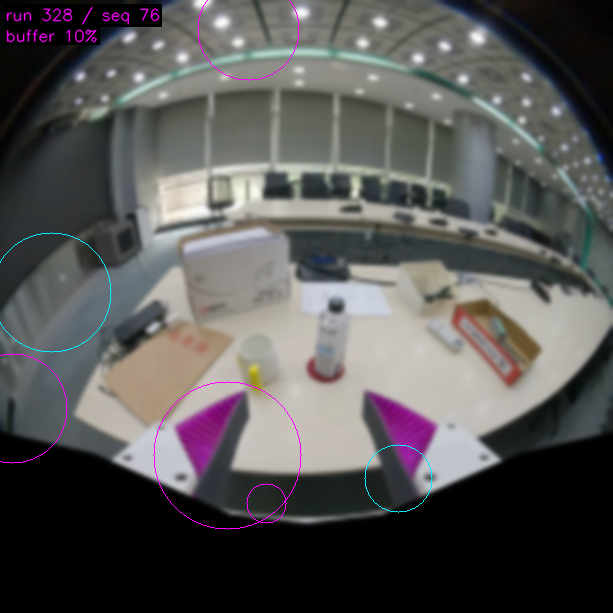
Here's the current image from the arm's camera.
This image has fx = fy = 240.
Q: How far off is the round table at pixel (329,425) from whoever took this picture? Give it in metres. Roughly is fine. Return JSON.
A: {"answer_m": 0.4}
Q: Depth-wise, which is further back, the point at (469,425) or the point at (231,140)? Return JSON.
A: {"answer": "point at (231,140)"}
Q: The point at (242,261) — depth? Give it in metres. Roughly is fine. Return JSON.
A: {"answer_m": 0.6}
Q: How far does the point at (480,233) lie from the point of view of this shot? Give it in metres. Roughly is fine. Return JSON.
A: {"answer_m": 2.1}
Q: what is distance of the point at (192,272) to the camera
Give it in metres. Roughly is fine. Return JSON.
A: {"answer_m": 0.6}
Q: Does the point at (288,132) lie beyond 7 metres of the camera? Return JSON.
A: {"answer": false}
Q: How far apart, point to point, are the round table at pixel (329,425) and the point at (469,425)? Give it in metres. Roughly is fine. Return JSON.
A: {"answer_m": 0.3}
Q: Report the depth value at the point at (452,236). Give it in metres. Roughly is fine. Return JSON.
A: {"answer_m": 1.9}
